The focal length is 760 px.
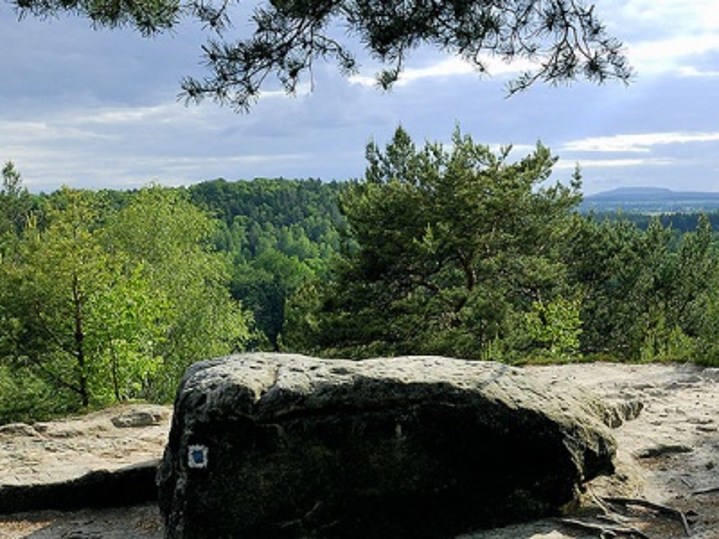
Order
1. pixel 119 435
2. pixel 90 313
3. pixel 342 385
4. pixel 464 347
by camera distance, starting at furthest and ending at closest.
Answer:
pixel 464 347
pixel 90 313
pixel 119 435
pixel 342 385

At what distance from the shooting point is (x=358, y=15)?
294 inches

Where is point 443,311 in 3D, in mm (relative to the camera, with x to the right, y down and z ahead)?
(2638, 1320, 23494)

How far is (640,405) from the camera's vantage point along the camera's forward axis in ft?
32.7

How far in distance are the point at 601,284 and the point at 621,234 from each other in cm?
291

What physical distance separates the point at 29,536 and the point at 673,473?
633cm

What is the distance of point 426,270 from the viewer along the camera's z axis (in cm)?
2391

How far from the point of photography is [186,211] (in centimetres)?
4261

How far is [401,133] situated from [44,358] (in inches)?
646

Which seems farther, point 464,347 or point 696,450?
point 464,347

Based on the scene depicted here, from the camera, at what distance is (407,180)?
26.3 metres

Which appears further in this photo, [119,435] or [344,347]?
[344,347]

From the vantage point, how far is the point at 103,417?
12040 millimetres

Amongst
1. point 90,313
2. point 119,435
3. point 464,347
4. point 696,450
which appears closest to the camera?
point 696,450

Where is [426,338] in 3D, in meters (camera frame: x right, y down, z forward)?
(2.08, 2.11, 22.99)

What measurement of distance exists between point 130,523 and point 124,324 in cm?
1182

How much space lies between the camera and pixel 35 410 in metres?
20.9

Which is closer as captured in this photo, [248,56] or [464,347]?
[248,56]

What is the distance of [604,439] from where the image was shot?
6845 mm

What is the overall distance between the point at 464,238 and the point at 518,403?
16.8 m

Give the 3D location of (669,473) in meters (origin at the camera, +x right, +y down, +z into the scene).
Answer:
(3.23, 2.13, 7.56)

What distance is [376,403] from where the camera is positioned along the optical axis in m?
6.38

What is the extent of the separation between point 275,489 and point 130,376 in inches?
564
